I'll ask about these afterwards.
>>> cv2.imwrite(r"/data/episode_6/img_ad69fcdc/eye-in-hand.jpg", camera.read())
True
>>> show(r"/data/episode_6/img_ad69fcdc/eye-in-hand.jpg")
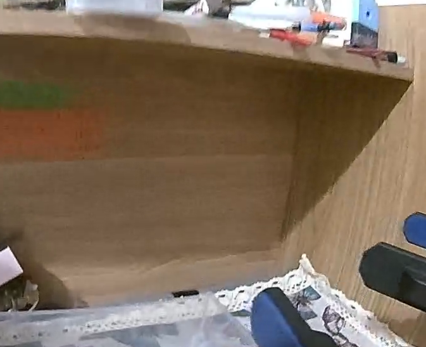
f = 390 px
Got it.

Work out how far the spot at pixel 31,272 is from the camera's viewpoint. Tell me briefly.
Roughly 18.4 inches from the viewpoint.
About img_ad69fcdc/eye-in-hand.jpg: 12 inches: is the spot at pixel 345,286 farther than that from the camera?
yes
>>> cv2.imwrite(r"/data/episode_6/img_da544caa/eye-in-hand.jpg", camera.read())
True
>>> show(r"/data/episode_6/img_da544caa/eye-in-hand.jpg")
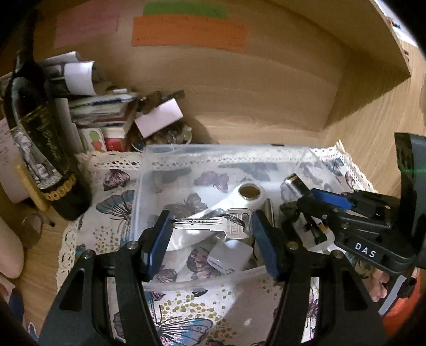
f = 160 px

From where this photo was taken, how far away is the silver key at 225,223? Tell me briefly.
It's 4.6 inches away.
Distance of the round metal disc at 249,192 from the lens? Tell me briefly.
I'd say 8.0 inches.
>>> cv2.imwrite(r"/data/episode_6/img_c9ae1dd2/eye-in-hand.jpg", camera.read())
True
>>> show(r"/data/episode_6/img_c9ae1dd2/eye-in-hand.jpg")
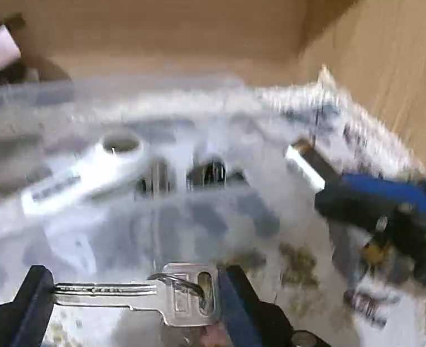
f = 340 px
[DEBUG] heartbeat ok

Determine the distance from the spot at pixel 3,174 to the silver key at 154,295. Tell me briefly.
approx 8.8 inches
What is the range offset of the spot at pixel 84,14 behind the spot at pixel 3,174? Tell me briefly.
I'd say 3.9 inches.
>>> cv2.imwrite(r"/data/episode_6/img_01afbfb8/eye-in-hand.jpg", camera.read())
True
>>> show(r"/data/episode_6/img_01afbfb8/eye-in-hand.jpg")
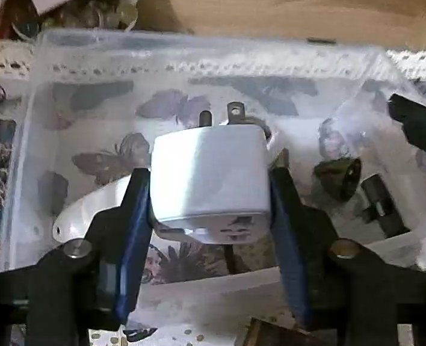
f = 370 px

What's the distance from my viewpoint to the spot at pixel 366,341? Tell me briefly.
That's 2.3 inches.
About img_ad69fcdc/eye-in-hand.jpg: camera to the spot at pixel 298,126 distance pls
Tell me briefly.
Around 24.9 inches.
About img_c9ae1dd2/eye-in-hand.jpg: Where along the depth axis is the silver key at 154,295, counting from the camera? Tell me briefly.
Its depth is about 4.6 inches.
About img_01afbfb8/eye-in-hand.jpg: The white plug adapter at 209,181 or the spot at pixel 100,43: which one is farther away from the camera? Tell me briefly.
The spot at pixel 100,43 is the farther one.
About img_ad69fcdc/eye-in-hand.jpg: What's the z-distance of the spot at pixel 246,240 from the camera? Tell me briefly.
About 25.2 inches.
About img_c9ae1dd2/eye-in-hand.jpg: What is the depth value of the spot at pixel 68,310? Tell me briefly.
About 7.2 inches.
